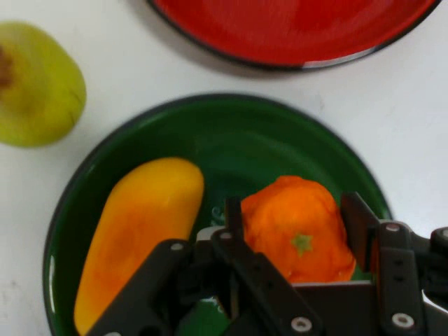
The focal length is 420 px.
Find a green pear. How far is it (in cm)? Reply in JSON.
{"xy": [39, 84], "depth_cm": 23.9}
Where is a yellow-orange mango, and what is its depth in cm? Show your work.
Location: (136, 232)
Edge pixels: (80, 277), (198, 168)
Size in the image = √((198 - 80)² + (277 - 168)²) = 161 px
Real size ≈ 9.7 cm
Distance = focal length · real size / size in the image = 420 · 9.7 / 161 = 25.3 cm
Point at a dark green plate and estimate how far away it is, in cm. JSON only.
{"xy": [281, 132], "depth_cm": 28.6}
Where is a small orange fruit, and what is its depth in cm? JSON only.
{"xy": [297, 227], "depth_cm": 17.8}
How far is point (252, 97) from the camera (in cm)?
28.3
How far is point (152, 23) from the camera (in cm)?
30.9
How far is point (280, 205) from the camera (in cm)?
18.2
